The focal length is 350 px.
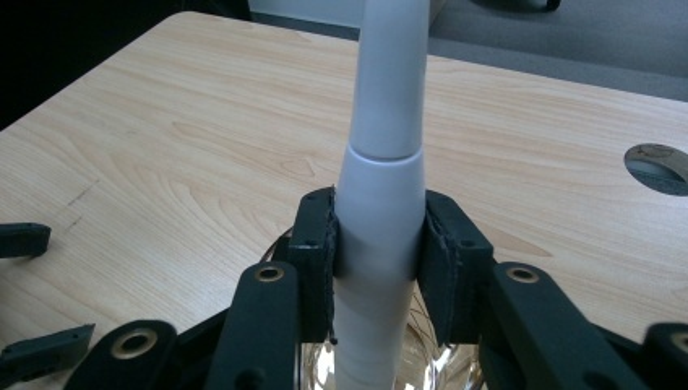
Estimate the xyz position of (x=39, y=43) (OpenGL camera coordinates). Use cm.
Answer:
(-84.1, 41.9, -97.1)

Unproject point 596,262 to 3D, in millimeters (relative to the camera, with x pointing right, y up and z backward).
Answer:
(155, -42, -215)

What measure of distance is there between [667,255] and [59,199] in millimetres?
436

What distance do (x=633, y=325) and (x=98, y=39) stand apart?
4.582 feet

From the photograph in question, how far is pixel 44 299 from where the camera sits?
233 millimetres

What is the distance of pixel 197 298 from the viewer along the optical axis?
0.737 ft

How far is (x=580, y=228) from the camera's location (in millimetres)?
229

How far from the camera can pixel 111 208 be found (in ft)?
0.898

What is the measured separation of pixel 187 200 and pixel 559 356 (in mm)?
269

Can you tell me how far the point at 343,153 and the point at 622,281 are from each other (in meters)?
0.202

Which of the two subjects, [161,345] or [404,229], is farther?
[404,229]

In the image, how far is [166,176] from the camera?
288 millimetres

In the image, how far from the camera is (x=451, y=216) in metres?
0.085

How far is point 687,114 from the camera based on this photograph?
28.1cm

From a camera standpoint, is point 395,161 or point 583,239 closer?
point 395,161

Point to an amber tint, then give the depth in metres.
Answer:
(422,358), 0.184 metres

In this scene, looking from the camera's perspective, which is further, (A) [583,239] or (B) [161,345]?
(A) [583,239]

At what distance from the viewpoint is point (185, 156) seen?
0.982ft

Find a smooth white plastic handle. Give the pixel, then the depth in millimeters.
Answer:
(382, 163), 80 millimeters
